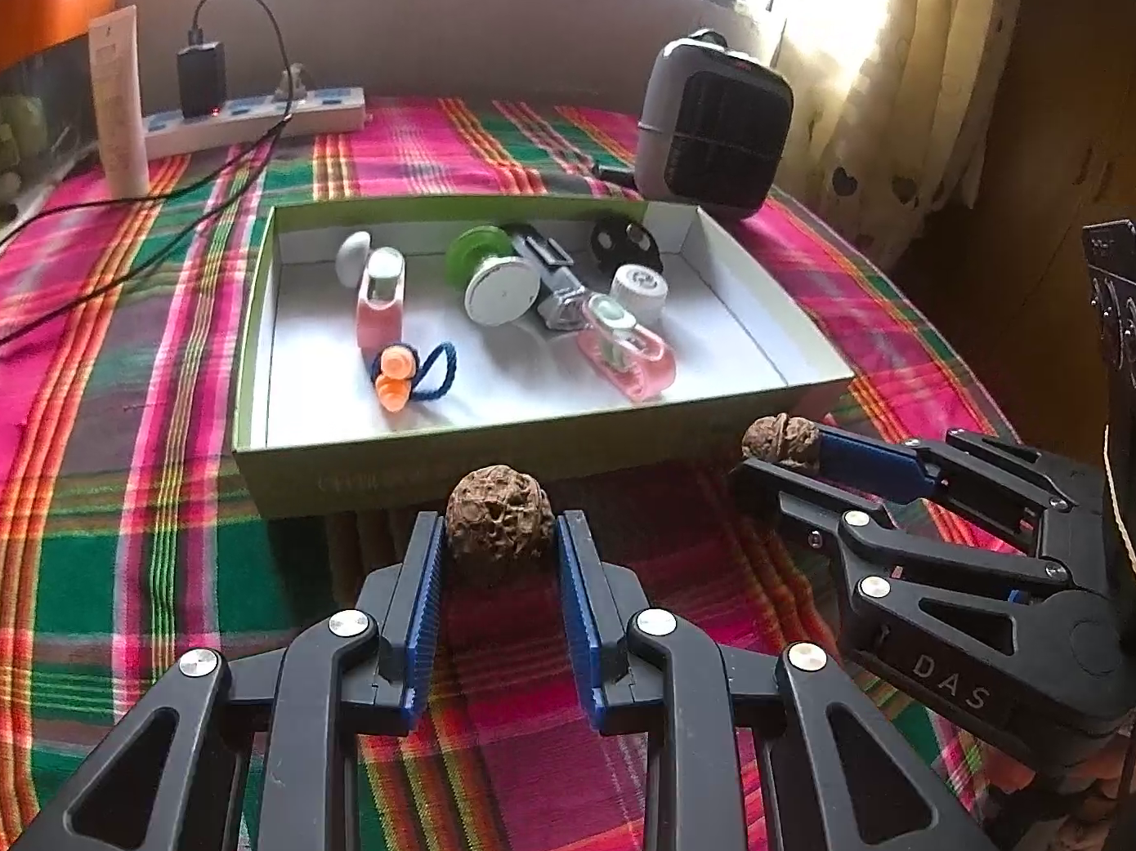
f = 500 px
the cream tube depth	22 cm
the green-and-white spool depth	20 cm
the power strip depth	34 cm
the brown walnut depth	11 cm
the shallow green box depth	14 cm
